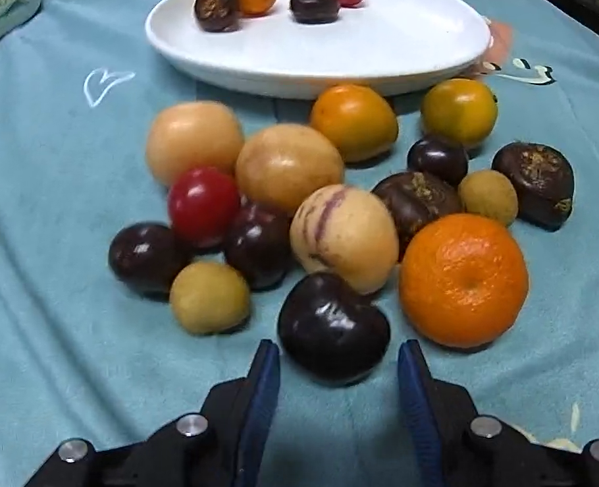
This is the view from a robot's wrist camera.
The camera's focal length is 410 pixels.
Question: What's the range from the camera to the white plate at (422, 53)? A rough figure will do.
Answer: That's 10 inches.

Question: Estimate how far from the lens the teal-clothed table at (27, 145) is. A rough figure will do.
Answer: 9 inches.

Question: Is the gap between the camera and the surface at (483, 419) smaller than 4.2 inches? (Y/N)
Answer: Y

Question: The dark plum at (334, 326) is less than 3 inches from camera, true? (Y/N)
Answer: N

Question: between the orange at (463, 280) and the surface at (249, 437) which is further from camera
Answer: The orange at (463, 280) sits farther back.

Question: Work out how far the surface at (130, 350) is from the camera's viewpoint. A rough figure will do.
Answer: About 5 inches.

